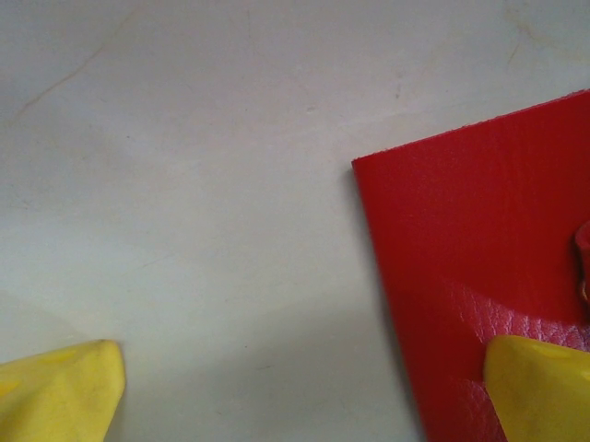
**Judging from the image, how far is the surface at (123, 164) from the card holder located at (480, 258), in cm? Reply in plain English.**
approx 9.4 cm

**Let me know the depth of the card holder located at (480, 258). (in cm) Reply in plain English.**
9.4 cm or so.

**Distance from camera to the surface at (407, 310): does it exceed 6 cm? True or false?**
True.

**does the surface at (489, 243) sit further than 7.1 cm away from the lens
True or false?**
True.

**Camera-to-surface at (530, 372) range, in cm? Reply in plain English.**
Around 7.5 cm.

